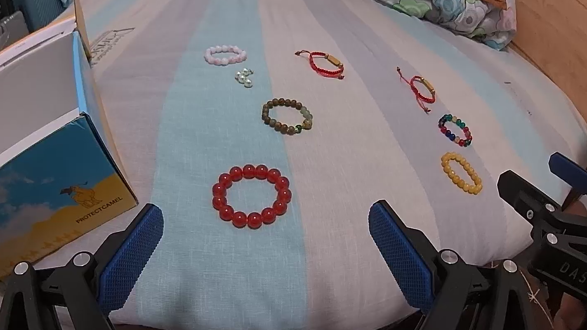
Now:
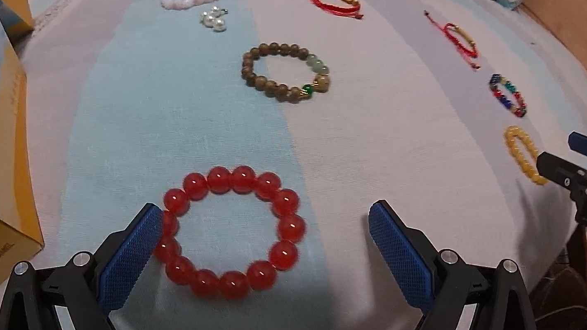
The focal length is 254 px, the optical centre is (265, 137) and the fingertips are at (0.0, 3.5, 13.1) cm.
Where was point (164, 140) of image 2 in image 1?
[218, 151]
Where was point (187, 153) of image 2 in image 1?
[231, 158]
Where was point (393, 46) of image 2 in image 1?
[361, 99]
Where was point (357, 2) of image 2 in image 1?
[342, 66]
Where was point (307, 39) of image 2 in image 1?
[302, 94]
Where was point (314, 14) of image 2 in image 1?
[310, 75]
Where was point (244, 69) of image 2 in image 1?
[263, 114]
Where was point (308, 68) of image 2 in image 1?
[301, 115]
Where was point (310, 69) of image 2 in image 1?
[302, 115]
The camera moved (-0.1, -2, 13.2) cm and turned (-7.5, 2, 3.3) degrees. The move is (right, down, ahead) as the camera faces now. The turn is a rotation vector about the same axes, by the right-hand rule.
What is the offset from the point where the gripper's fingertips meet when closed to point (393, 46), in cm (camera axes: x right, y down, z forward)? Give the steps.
Match in image 1: (361, 99)
Lens distortion: too large to triangulate
Depth ≈ 21.2 cm
Right of the camera ≈ 12.3 cm
Down from the camera ≈ -8.7 cm
From the fingertips = (right, down, depth) − fingertips = (12.3, -8.7, 21.2) − (0.0, 3.5, 13.1) = (12.3, -12.2, 8.1) cm
Between the fingers? no
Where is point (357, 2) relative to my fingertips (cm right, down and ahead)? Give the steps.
Match in image 1: (342, 66)
Lens distortion: too large to triangulate
Depth ≈ 25.3 cm
Right of the camera ≈ 10.7 cm
Down from the camera ≈ -15.7 cm
From the fingertips = (right, down, depth) − fingertips = (10.7, -15.7, 25.3) − (0.0, 3.5, 13.1) = (10.7, -19.2, 12.2) cm
Between the fingers? no
